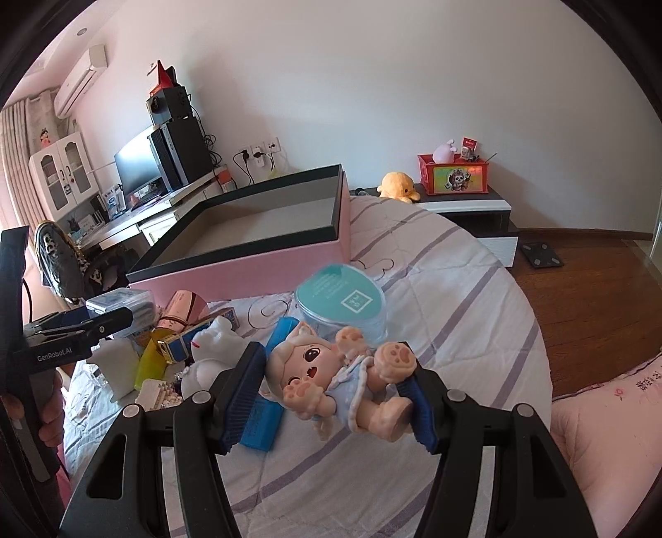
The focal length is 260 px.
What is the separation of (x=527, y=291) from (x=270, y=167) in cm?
153.9

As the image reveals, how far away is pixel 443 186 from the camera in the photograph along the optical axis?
3.460 feet

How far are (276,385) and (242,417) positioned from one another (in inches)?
0.97

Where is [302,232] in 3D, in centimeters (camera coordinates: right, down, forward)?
(-1.9, -4.2, 20.9)

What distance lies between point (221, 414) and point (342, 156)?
1.390 metres

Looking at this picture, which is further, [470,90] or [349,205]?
[470,90]

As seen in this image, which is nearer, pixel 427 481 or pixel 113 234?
pixel 427 481

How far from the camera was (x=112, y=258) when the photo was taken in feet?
4.351

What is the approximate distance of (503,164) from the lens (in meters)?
1.068

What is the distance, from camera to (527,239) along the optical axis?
126.7 centimetres

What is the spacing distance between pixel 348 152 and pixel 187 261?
4.026 ft

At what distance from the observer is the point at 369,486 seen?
0.099 m

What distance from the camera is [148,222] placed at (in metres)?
1.034

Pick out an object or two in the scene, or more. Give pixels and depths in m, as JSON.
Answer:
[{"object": "teal lid", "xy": [341, 298], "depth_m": 0.173}, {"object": "blue box", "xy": [265, 418], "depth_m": 0.136}, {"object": "bed", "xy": [435, 257], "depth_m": 0.230}, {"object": "little doll", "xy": [331, 381], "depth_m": 0.091}]

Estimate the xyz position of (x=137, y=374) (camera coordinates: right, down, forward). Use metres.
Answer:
(-0.171, 0.082, 0.174)

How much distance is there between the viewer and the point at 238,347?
6.30 inches

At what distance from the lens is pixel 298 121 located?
1150 millimetres

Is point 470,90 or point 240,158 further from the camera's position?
point 240,158
